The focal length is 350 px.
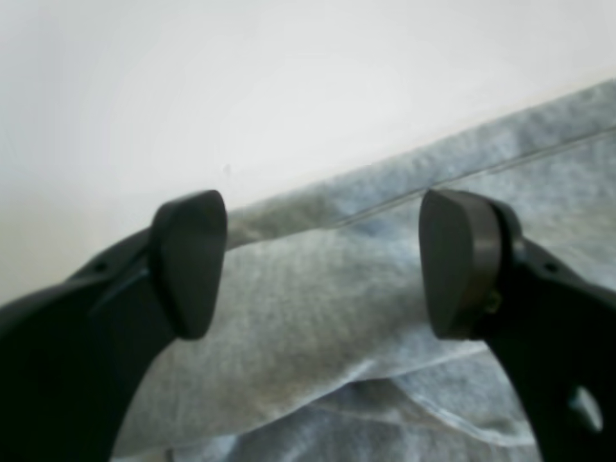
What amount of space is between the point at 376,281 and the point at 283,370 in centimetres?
4.8

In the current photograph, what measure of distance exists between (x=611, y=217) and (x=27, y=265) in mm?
280

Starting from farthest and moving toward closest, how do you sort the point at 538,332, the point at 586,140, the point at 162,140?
the point at 162,140 → the point at 586,140 → the point at 538,332

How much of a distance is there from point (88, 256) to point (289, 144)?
123 mm

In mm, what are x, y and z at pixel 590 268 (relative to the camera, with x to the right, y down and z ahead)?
(102, 14, 118)

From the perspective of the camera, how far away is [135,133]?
0.179 m

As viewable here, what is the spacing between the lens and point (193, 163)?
0.169 m

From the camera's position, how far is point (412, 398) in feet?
0.434

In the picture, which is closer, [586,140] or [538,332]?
[538,332]

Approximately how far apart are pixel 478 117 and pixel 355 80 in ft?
0.169

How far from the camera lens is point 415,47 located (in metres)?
0.138

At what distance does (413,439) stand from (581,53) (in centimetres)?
16.2

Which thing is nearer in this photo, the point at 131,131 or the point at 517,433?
the point at 517,433

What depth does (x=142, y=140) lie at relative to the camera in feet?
0.584

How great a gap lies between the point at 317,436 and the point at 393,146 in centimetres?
12.8

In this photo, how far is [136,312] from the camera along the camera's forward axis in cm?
7.6

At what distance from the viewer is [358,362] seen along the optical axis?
0.126 meters

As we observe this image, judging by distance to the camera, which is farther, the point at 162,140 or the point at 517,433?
the point at 162,140

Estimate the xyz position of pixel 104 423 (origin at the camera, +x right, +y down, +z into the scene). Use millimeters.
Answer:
(-40, 39, 72)

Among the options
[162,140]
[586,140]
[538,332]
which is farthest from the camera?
[162,140]

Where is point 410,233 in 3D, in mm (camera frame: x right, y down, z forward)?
(42, 1, 139)

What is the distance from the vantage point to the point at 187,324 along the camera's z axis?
0.088 metres

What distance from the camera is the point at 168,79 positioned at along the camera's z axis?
6.80 inches
